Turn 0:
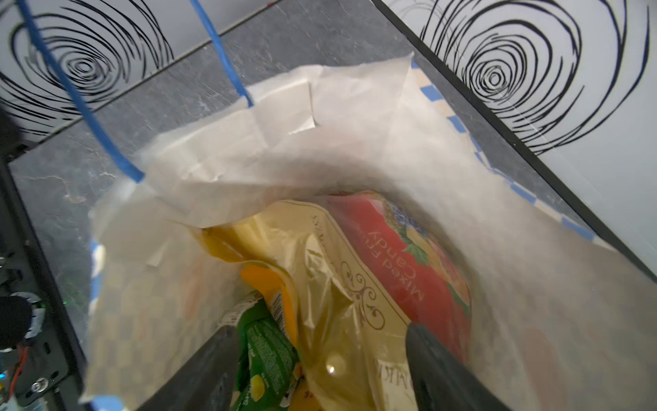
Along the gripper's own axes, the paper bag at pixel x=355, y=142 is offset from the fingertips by 1.1 in to the right, 1.9 in up and 4.6 in forward.
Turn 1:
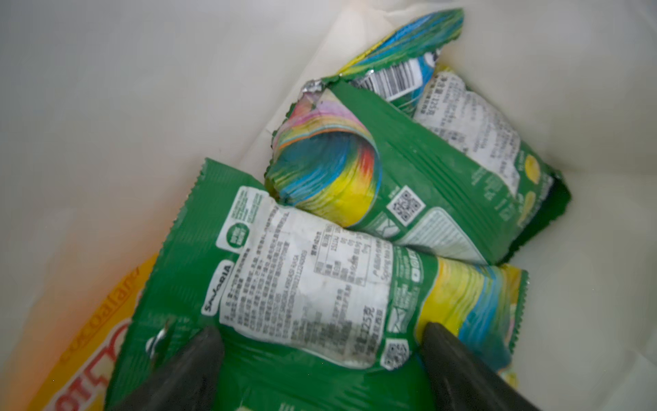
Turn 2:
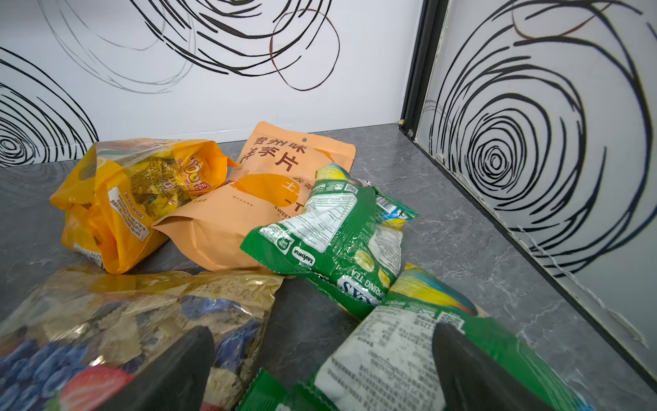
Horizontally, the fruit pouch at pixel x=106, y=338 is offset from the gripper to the left.
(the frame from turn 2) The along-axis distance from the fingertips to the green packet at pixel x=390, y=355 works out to 0.5 in.
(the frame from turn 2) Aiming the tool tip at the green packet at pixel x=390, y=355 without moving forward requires 1.5 in to the right and 1.3 in down.
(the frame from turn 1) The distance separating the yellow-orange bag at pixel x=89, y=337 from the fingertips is 4.2 in.
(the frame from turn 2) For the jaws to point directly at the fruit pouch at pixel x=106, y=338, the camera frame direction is down.
